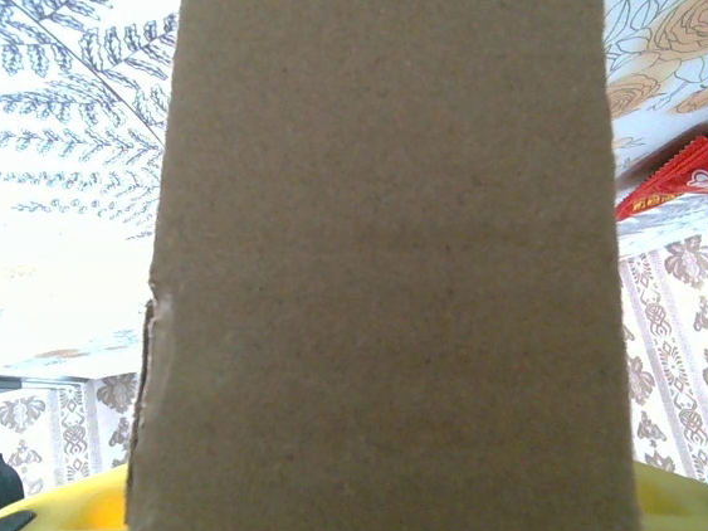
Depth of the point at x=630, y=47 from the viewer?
12 centimetres

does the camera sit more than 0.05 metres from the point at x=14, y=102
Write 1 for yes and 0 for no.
1

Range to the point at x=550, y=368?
5 centimetres

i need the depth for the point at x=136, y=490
5 centimetres

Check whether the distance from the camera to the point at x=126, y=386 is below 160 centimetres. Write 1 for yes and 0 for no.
1

